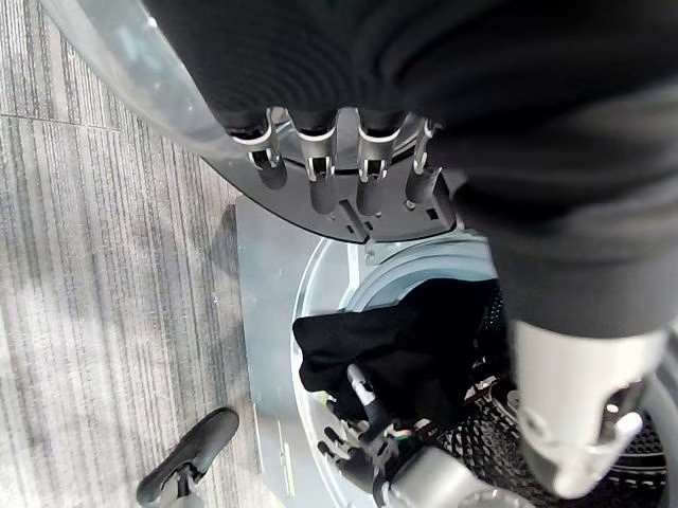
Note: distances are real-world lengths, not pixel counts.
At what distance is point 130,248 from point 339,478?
0.47 meters

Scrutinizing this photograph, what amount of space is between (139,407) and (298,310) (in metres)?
0.32

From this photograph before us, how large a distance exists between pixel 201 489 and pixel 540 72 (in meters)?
0.75

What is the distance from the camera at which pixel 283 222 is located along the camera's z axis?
0.49 metres

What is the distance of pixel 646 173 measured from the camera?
47mm

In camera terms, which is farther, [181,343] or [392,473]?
[181,343]

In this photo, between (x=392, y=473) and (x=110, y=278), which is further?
(x=110, y=278)

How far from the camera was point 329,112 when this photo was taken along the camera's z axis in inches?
4.56

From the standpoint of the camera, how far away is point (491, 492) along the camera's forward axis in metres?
0.31

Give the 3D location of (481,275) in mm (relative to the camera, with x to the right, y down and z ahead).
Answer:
(114, 2, 280)

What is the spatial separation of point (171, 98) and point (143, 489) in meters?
0.59

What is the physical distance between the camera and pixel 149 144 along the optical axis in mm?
540

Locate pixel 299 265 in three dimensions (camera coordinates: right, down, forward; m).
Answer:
(-0.068, -0.012, 0.467)

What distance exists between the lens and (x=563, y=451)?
0.09 metres

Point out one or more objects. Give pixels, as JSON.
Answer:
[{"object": "drum", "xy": [492, 440]}, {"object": "black garment", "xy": [408, 340]}]

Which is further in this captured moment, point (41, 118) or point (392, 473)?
point (41, 118)

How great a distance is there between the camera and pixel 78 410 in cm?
48.7

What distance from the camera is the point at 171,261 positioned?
1.830 feet
